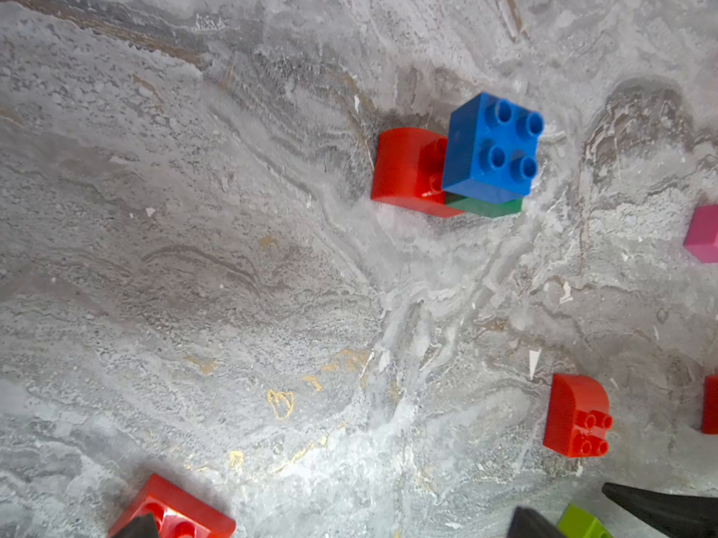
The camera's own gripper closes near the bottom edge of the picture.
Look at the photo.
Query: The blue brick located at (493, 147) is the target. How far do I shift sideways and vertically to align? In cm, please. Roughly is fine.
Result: To center the blue brick located at (493, 147) on the tool axis, the gripper moves 6 centimeters right and 8 centimeters up.
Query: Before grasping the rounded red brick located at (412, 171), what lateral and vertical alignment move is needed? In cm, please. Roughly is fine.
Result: The in-plane displacement between the gripper axis and the rounded red brick located at (412, 171) amounts to 4 centimeters right and 7 centimeters up.
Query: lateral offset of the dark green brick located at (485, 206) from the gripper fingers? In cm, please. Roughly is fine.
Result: Compared with the fingertips, the dark green brick located at (485, 206) sits off to the side by 7 centimeters right.
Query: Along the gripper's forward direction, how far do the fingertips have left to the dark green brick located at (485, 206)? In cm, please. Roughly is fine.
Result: Depth-wise, along the approach, the dark green brick located at (485, 206) lies in front of the fingers by 12 centimeters.
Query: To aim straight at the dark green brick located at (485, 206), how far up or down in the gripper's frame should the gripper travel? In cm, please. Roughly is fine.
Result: In the gripper's frame, the dark green brick located at (485, 206) sits relative to its pointing line, up or down, at 5 centimeters up.
